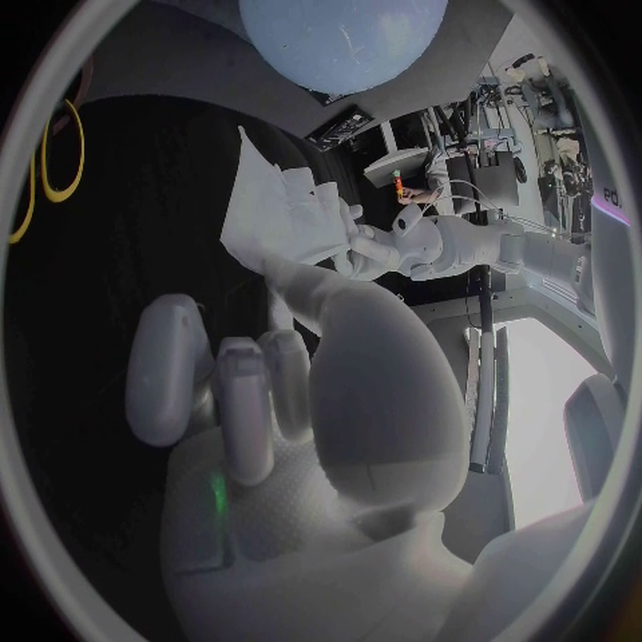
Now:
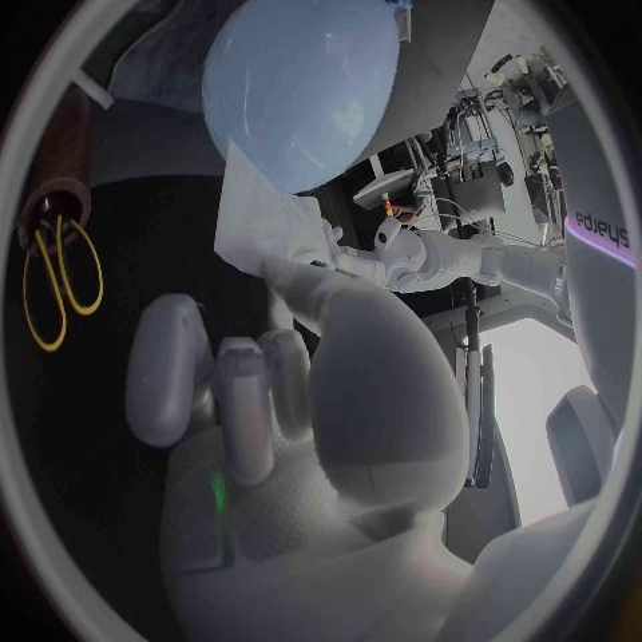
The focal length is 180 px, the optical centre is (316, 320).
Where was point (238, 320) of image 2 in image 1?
[240, 278]
